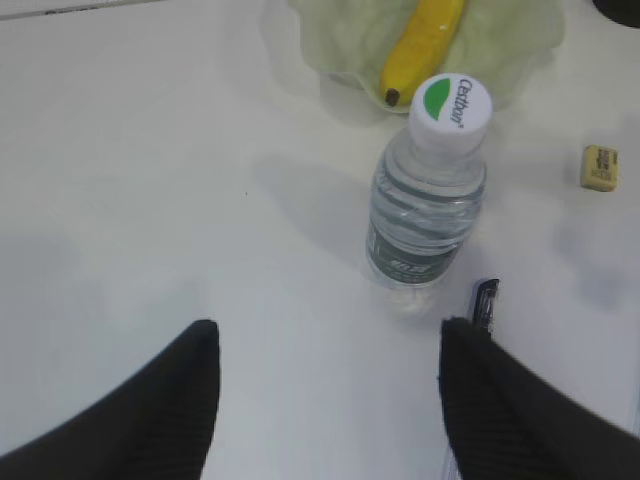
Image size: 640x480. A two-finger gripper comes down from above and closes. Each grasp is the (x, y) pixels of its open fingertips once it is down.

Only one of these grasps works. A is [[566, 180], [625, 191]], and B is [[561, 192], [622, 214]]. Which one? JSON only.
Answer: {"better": "A", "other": "misses"}

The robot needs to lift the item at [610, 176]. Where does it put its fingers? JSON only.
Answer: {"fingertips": [[565, 164], [627, 178]]}

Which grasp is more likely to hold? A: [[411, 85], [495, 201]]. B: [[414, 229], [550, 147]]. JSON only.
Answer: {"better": "A", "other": "slips"}

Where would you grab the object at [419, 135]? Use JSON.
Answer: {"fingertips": [[370, 128], [504, 180]]}

